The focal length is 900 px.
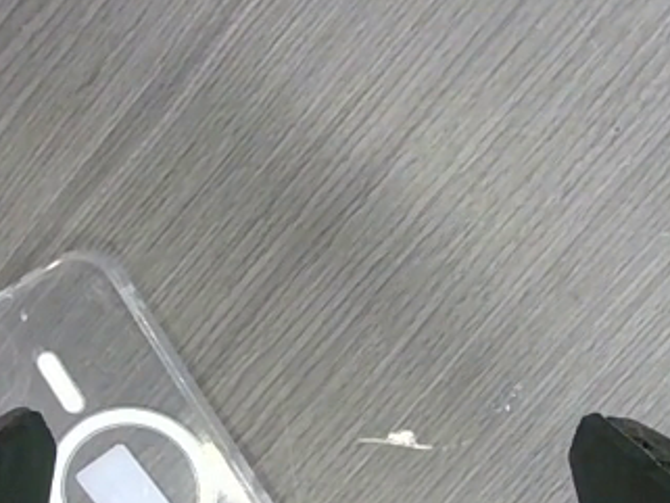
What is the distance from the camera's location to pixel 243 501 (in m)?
0.29

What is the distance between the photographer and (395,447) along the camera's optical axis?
0.949ft

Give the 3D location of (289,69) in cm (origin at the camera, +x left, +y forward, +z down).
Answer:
(1.4, 28.0, -5.5)

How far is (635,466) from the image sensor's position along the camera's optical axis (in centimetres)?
11.9

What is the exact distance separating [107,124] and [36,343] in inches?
2.89

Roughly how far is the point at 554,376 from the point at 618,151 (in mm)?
73

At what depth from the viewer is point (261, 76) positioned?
0.28m

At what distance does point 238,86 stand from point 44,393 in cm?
11.6

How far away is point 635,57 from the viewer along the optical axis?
0.28 meters

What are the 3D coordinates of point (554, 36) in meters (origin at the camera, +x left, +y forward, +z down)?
(-0.066, 0.277, -0.065)

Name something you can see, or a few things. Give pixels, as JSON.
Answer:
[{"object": "empty clear plastic case", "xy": [124, 497]}]

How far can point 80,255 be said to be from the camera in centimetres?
27.7

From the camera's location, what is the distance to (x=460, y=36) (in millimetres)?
278

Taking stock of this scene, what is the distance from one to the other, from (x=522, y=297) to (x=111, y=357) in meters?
0.13

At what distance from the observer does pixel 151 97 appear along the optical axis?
0.924 feet
